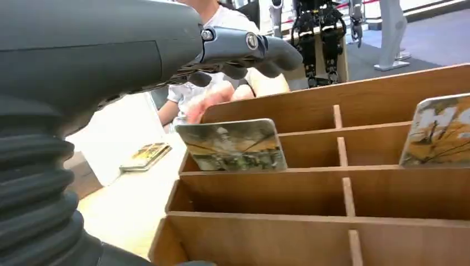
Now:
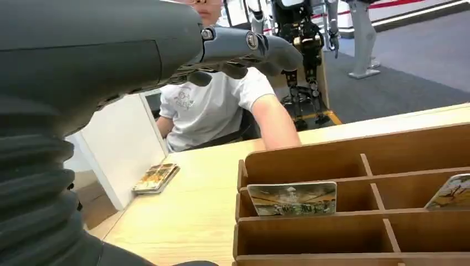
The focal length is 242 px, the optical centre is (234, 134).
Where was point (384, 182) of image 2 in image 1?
[359, 137]
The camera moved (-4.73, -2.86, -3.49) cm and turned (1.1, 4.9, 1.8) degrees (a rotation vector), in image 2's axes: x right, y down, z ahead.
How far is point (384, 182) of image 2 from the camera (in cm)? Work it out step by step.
Match in image 1: (359, 137)
Lens distortion: small
Corrected for the turn = (359, 137) rotated by (-1.1, -4.9, -1.8) degrees = (334, 138)
Shift in x = 334 - 384 = -50 px
Pixels from centre = 334 - 234 = 100 px
Depth = (focal length * move right - pixels from centre * move ahead) / shift = (242 * (-4.73) - 100 * (-3.49)) / (-50) = (-1144.66 - (-349)) / (-50) = -795.66 / (-50) = 15.9 cm
